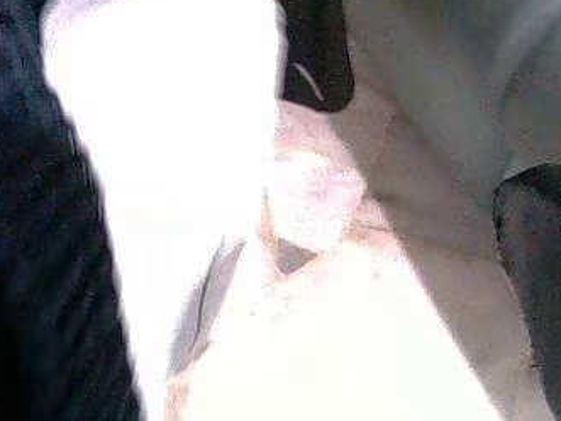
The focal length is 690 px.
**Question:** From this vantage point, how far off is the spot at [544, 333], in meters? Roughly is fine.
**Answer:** 0.09 m

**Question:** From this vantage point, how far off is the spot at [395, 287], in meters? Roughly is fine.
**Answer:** 0.86 m

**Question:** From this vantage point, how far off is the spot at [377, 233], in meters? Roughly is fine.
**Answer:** 0.89 m

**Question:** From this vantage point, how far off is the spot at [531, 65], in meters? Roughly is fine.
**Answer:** 0.59 m

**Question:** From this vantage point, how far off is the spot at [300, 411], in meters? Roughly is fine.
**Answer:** 0.78 m

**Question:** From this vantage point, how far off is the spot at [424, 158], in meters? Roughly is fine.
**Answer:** 0.95 m

